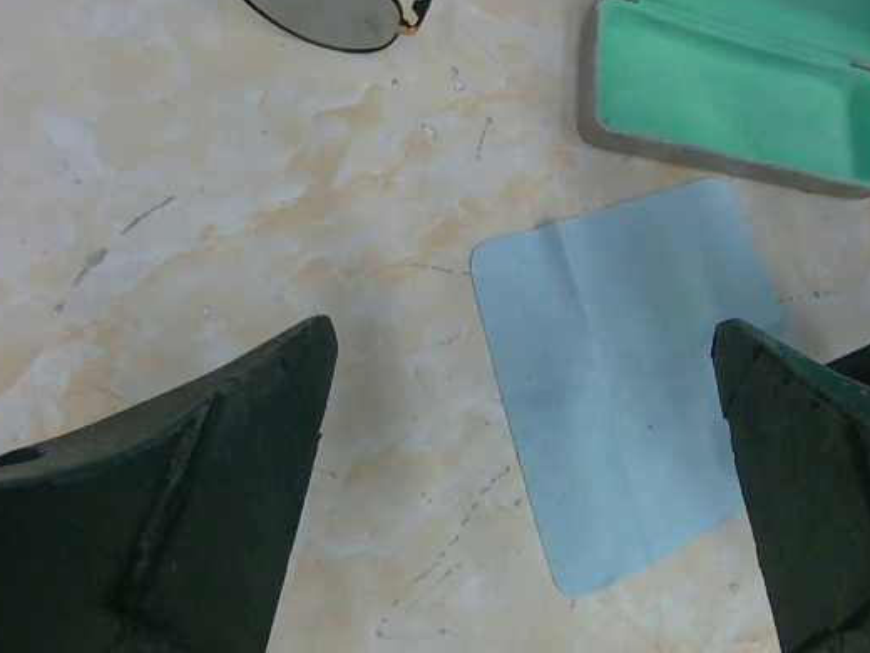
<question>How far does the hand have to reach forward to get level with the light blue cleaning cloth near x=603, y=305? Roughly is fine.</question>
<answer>Around 7 cm.</answer>
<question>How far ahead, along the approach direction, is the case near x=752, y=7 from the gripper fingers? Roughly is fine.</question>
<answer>Around 19 cm.</answer>
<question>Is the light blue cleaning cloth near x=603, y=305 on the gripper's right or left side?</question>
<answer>Right.</answer>
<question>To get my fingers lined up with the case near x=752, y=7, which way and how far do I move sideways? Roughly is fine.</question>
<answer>Right 10 cm.</answer>
